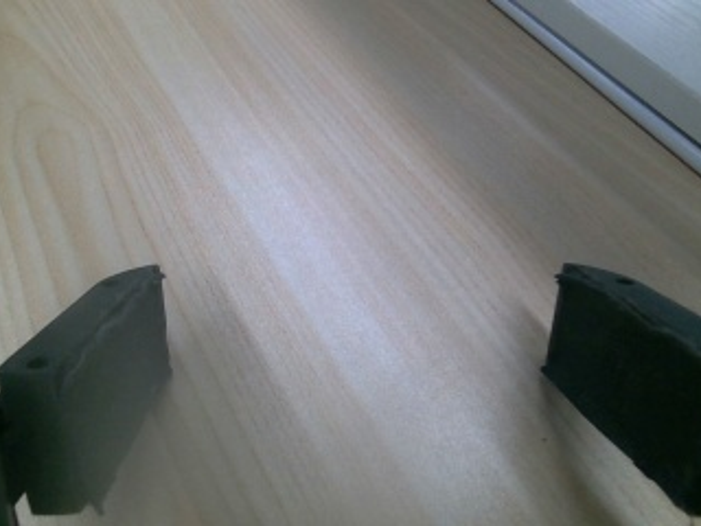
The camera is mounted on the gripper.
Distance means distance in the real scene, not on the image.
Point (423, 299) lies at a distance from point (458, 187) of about 35 mm.
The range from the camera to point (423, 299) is 112 mm.
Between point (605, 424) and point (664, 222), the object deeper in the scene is point (664, 222).
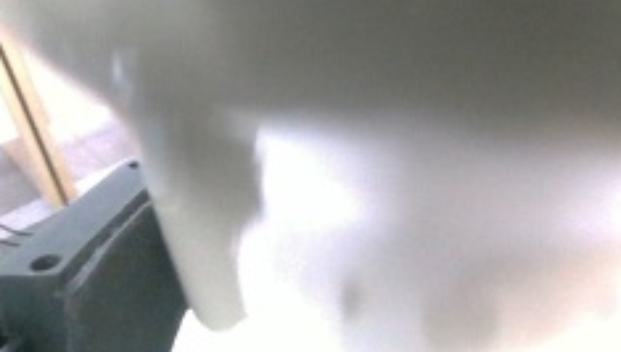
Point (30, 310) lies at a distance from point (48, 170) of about 1729 mm.
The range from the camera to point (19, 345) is 71 mm.
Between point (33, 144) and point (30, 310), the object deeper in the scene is point (33, 144).
